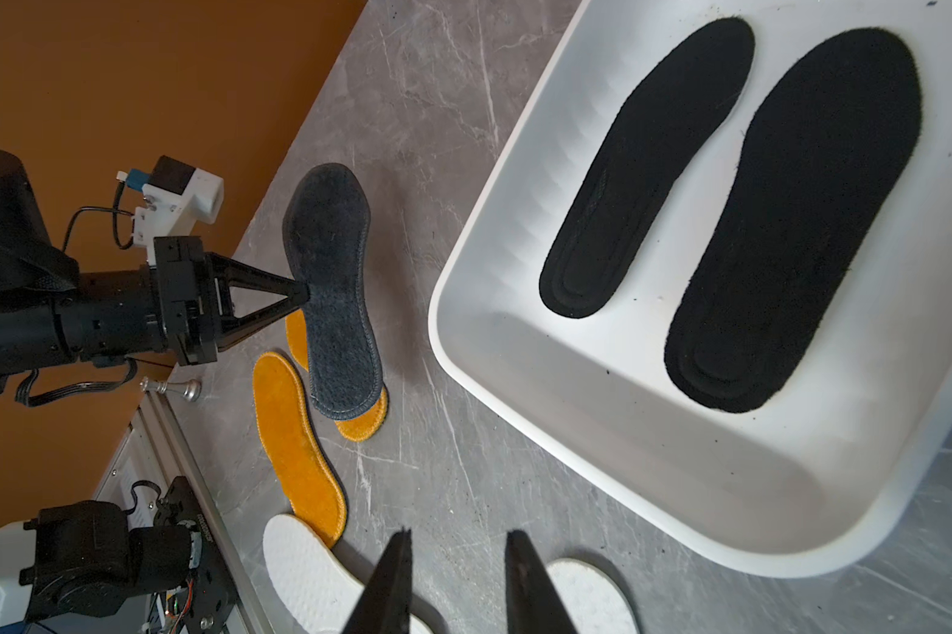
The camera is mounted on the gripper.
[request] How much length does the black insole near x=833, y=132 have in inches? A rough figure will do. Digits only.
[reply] 9
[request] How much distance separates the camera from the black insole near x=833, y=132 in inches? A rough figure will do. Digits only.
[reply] 10
